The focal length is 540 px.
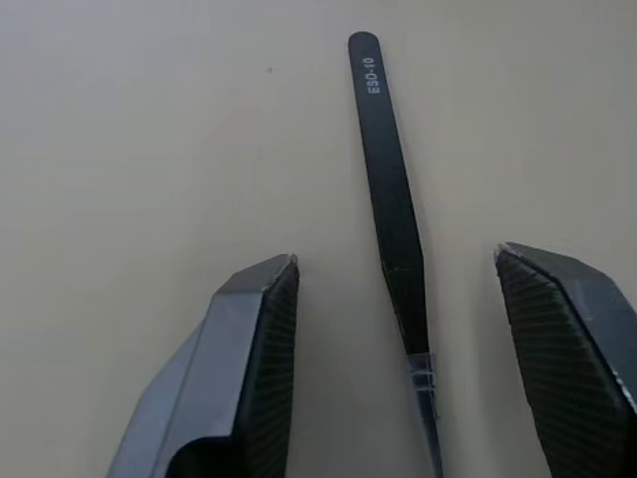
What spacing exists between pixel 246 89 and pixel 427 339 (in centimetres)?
7.2

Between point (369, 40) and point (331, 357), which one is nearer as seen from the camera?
point (331, 357)

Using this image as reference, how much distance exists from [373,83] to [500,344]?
0.217 ft

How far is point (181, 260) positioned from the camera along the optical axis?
0.108 metres

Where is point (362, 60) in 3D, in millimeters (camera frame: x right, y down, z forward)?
(11, -44, 129)

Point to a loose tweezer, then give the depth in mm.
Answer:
(394, 231), 107 mm

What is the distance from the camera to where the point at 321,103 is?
0.126 meters

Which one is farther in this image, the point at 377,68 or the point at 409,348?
the point at 377,68

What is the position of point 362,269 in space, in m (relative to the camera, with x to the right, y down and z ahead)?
(0.009, 0.006, 0.108)

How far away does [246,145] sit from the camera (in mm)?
120

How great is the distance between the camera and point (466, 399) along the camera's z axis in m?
0.095

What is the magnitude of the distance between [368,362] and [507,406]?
26mm

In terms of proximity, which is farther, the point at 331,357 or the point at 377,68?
the point at 377,68

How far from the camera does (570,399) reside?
68 millimetres

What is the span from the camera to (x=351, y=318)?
103mm

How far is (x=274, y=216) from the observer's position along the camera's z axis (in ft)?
0.370

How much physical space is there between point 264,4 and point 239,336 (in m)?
0.103

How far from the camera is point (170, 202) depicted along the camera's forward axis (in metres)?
0.113
